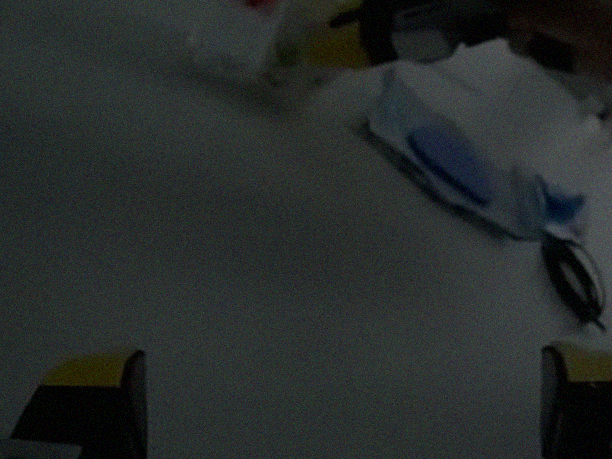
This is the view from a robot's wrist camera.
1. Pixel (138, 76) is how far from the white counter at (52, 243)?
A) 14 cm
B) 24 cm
A)
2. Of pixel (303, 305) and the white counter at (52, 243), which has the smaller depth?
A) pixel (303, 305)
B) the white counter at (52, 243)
B)
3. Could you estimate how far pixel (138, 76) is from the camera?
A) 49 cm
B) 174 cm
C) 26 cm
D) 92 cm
C)
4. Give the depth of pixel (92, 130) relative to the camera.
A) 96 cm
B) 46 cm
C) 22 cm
C)
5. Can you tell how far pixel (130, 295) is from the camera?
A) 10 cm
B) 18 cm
B)
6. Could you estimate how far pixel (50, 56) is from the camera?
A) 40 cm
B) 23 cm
B)
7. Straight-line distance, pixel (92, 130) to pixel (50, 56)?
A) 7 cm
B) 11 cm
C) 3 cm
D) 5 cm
A)
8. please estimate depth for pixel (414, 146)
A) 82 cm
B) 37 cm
B)
